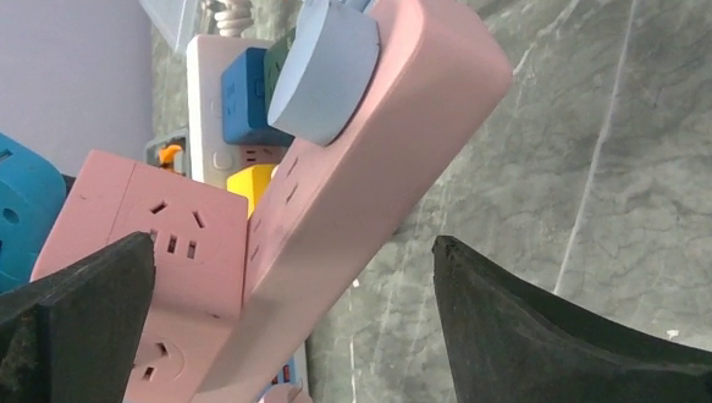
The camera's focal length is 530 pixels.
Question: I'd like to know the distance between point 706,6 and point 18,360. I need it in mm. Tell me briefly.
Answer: A string stretched from point 706,6 to point 18,360 would measure 235 millimeters.

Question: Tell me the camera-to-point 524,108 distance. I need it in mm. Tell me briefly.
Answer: Point 524,108 lies at roughly 261 millimeters from the camera.

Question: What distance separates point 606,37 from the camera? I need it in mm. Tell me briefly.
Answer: From where the picture was taken, point 606,37 is about 227 millimeters away.

